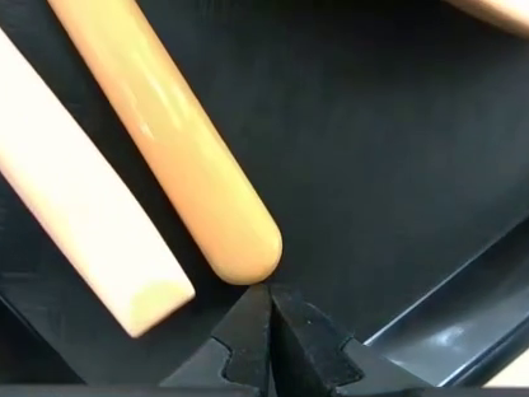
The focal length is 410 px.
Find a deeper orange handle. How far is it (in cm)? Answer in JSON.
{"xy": [221, 209], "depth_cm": 9.7}
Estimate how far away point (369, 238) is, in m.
0.123
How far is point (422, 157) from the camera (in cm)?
12.1
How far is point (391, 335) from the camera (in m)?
0.129
